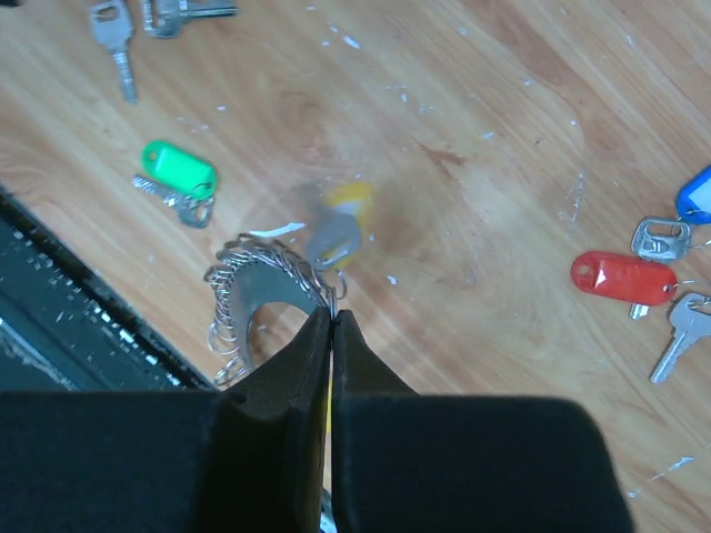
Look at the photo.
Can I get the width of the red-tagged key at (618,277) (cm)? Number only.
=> 2.2
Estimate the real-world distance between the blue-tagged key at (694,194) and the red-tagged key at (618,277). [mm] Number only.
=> 50
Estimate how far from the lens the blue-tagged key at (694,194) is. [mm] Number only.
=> 203
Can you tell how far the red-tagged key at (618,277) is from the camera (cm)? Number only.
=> 21.7
